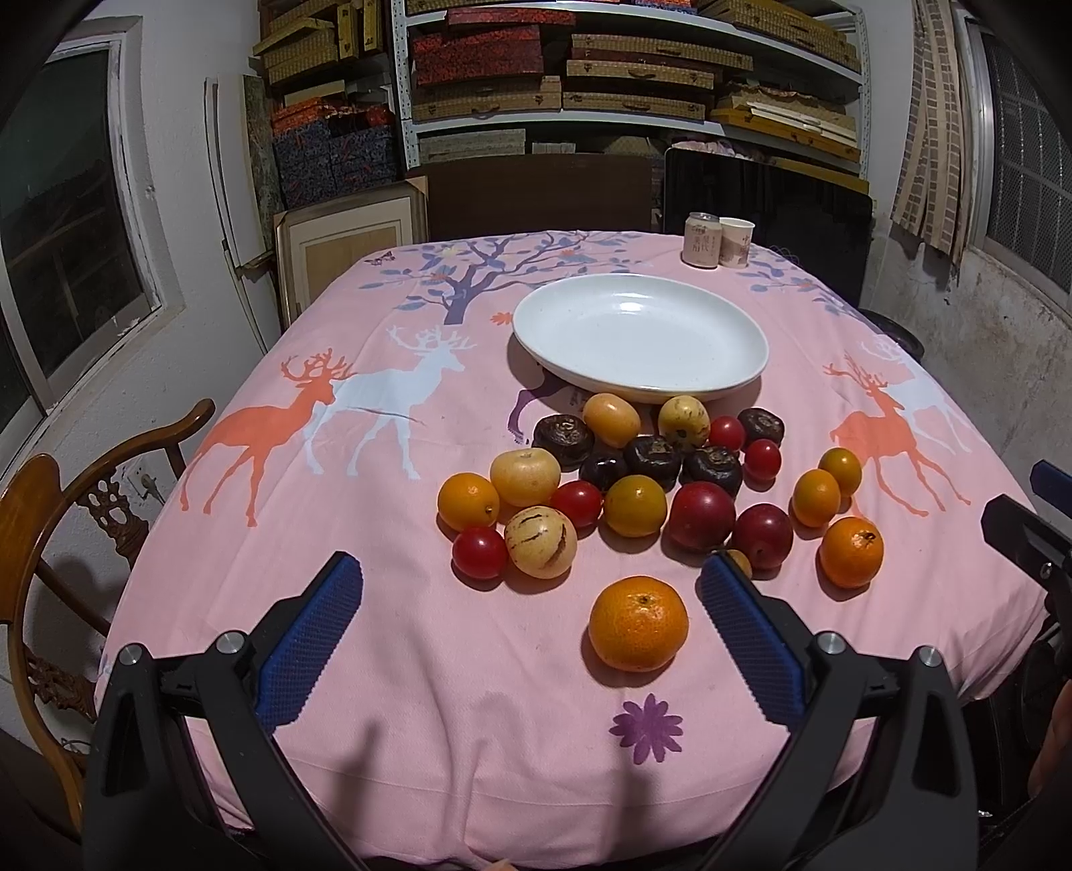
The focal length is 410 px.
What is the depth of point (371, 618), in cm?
19.9
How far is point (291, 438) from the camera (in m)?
0.317
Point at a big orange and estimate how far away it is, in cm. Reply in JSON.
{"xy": [638, 624], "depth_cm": 16.2}
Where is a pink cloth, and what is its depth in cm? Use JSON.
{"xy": [455, 724], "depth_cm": 14.9}
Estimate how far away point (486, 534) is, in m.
0.218
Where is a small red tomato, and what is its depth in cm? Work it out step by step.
Position in the image: (578, 500)
Opposite edges: (561, 486), (598, 517)
Apparent size = √((598 - 561)² + (517 - 486)²) = 48 px
Actual size ≈ 2.9 cm
Depth = focal length · actual size / apparent size = 410 · 2.9 / 48 = 24.8 cm
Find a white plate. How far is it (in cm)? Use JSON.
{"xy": [634, 337], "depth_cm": 41.7}
